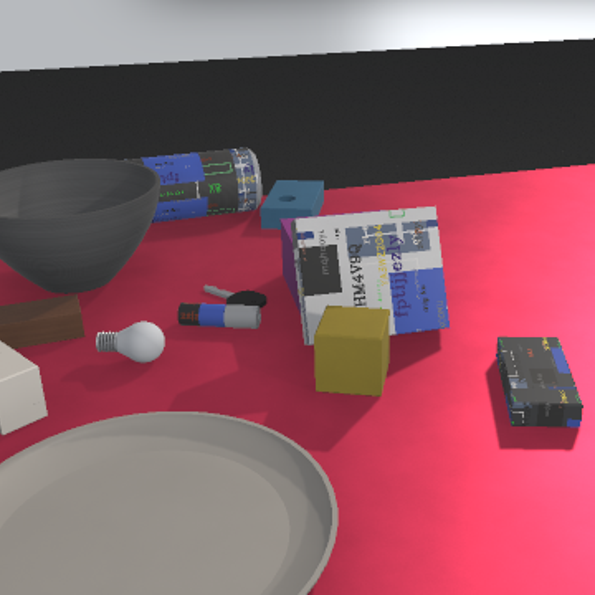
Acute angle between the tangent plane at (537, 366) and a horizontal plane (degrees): 0
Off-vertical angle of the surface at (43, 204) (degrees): 27
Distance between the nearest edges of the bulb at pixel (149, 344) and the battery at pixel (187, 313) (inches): 1.1
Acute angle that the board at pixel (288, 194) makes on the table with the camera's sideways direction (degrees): 81
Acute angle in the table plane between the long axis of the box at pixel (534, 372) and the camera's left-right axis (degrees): 84
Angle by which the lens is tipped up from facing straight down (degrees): 65
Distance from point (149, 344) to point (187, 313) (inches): 2.0
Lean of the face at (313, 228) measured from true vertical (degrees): 27
